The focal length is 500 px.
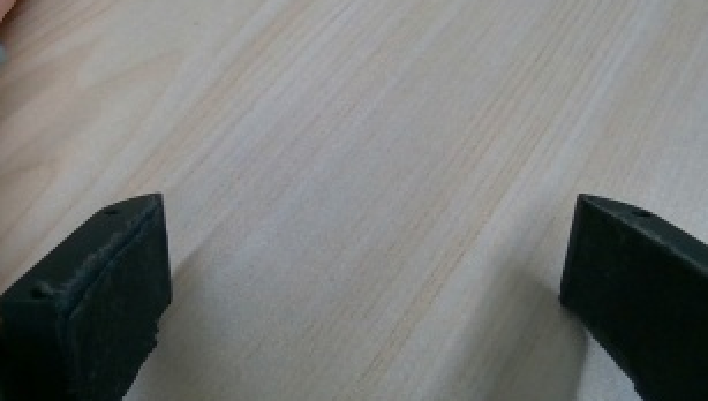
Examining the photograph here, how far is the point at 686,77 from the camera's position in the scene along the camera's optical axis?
0.135 m

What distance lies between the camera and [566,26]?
141 mm

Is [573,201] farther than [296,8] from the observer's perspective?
No

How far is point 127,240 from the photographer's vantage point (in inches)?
2.82

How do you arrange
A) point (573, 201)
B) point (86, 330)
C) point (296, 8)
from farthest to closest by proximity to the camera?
1. point (296, 8)
2. point (573, 201)
3. point (86, 330)

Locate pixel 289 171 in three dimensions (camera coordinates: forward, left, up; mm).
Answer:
(116, 15, 7)

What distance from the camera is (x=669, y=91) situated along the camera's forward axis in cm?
13.2

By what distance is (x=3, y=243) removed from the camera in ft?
0.341

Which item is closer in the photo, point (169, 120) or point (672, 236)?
point (672, 236)

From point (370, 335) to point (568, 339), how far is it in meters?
0.039

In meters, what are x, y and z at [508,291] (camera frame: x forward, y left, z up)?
(0.106, -0.032, -0.019)

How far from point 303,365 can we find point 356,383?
0.011m

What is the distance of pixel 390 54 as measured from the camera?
0.439 ft

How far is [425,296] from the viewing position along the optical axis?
10.5 centimetres

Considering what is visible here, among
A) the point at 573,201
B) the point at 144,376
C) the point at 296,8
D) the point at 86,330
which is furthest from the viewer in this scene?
the point at 296,8

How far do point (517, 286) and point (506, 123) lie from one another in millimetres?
42

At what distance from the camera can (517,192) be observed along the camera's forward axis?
0.117 metres

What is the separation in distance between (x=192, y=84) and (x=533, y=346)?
0.328 feet

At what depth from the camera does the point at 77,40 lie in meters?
0.130

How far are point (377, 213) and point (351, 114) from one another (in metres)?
0.028

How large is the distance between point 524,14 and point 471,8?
0.015 meters

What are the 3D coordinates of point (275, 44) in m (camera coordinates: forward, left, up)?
(0.133, 0.021, 0.042)

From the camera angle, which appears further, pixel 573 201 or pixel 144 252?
pixel 573 201
